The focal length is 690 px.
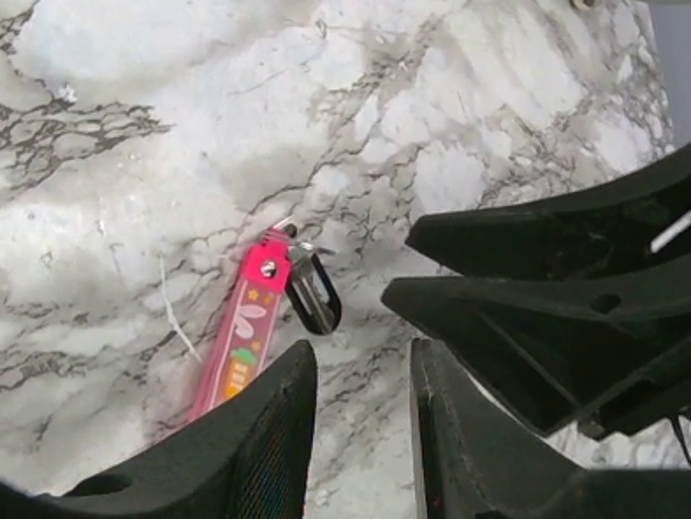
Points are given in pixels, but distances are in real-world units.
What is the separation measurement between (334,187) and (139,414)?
0.133 metres

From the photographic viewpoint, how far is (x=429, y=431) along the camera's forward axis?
9.6 cm

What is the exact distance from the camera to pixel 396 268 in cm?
34.1

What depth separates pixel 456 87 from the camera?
397mm

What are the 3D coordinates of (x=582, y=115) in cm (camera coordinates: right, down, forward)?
(18.0, -10.9, 51.1)

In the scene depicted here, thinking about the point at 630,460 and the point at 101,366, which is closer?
the point at 101,366

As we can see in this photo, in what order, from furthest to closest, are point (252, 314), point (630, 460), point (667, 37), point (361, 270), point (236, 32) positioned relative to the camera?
point (667, 37), point (630, 460), point (361, 270), point (236, 32), point (252, 314)

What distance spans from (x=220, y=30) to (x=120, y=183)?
82 mm

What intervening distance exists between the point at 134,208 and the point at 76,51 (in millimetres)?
56

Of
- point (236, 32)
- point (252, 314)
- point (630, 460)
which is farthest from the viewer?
point (630, 460)

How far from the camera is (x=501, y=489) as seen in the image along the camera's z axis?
0.069m

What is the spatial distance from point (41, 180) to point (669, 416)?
22.3cm

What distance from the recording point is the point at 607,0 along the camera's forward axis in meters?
0.574

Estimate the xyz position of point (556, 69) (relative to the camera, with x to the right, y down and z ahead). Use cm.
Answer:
(15.3, -13.7, 48.9)

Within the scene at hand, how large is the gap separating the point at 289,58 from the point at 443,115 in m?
0.111

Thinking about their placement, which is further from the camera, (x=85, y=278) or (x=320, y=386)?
(x=320, y=386)

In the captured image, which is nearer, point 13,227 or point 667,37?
point 13,227

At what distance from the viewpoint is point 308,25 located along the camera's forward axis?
0.320 metres

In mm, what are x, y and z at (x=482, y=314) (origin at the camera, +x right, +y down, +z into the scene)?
(48, 19, 238)

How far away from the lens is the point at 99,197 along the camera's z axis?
24.0cm

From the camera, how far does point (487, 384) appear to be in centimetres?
25.1

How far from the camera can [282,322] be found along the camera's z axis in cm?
28.8

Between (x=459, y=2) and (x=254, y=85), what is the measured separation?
178 mm
